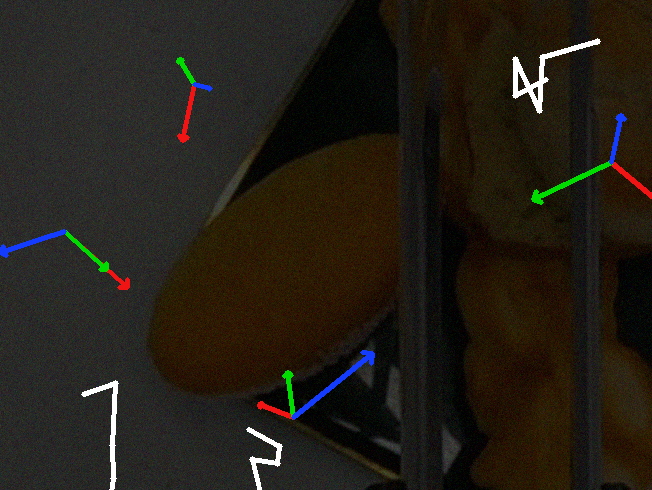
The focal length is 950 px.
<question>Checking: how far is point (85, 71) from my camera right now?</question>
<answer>approximately 380 millimetres</answer>
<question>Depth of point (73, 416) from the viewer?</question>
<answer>approximately 347 millimetres</answer>
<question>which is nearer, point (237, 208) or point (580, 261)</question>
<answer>point (580, 261)</answer>
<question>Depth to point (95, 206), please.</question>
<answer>approximately 367 millimetres</answer>
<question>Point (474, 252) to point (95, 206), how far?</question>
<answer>approximately 138 millimetres</answer>
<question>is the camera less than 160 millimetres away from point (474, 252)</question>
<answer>no</answer>
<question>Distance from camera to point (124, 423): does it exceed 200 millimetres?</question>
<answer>yes</answer>
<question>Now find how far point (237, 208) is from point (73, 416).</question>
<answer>approximately 96 millimetres</answer>
